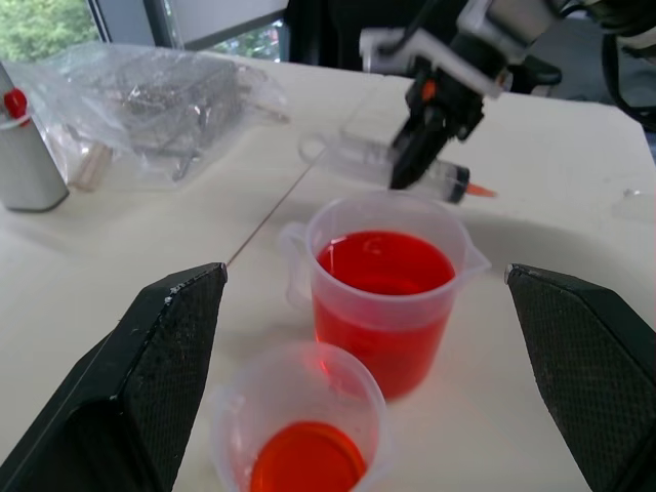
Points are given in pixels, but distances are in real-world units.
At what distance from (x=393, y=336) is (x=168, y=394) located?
15.8 cm

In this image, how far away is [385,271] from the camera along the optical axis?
0.257 meters

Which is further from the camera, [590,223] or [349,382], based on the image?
[590,223]

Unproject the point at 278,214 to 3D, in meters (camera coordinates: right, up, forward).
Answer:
(-0.048, 0.032, 0.385)

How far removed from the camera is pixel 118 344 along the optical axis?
0.062 metres

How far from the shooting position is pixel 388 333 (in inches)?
8.22

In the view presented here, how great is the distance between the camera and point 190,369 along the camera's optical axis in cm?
7.5

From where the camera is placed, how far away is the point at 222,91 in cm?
47.0

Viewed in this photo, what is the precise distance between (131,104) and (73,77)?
0.060m

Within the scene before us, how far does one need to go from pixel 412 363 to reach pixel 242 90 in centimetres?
40.5

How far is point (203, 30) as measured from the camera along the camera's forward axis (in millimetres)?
965

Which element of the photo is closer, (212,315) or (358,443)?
(212,315)

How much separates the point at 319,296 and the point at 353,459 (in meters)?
0.087

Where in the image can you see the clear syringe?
(438,180)

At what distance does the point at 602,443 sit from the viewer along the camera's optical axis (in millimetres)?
66

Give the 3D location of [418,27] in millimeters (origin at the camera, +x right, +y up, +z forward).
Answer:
(60, 149, 268)

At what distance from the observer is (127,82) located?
0.417 metres

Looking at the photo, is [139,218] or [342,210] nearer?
[342,210]
